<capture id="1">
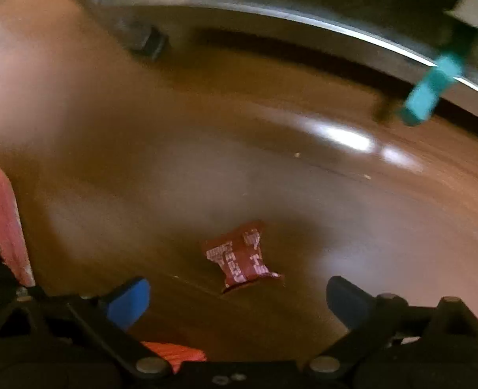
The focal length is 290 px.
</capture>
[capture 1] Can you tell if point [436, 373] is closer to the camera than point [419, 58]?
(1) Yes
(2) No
1
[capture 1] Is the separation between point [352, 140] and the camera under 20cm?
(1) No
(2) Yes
1
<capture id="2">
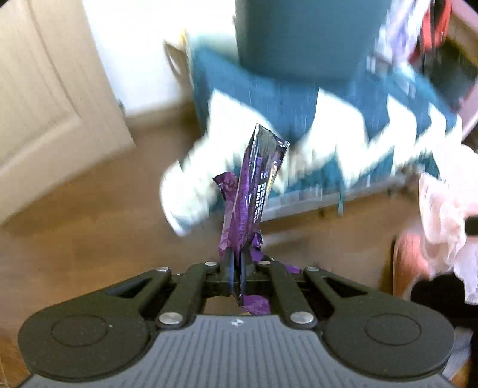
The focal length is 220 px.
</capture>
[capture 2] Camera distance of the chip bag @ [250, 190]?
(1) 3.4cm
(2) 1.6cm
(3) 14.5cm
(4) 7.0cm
3
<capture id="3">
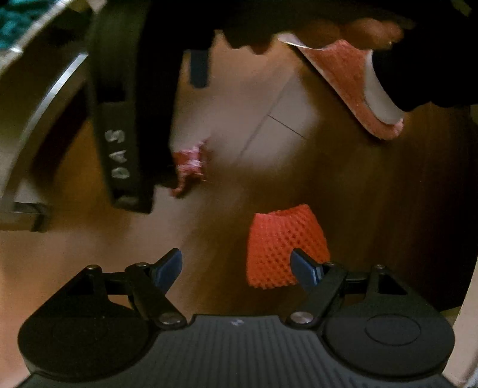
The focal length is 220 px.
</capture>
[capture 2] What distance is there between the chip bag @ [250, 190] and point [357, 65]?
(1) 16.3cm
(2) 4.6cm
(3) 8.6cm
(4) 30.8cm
4
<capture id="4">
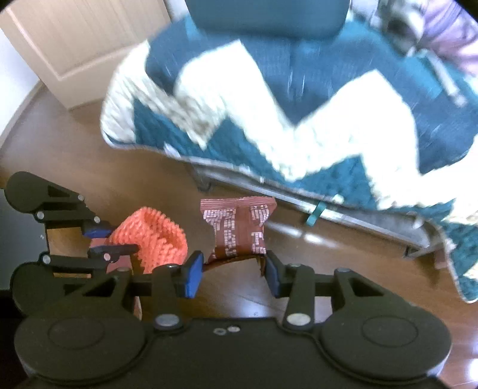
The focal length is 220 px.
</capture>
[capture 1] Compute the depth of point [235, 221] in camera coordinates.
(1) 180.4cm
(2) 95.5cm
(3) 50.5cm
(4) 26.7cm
4
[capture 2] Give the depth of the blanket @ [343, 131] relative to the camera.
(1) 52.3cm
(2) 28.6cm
2
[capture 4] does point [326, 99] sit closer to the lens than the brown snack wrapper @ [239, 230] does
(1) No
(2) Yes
1
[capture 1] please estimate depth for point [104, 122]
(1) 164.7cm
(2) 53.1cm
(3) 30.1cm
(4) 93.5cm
3
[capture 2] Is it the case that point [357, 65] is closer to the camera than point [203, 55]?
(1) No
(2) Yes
2
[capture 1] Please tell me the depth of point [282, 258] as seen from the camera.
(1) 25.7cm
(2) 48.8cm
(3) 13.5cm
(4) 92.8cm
1
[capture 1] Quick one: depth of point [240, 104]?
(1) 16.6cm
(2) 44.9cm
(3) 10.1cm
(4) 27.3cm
4
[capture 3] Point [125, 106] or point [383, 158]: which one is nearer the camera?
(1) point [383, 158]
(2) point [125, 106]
2
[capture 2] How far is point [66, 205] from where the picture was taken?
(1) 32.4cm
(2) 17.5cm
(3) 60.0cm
3
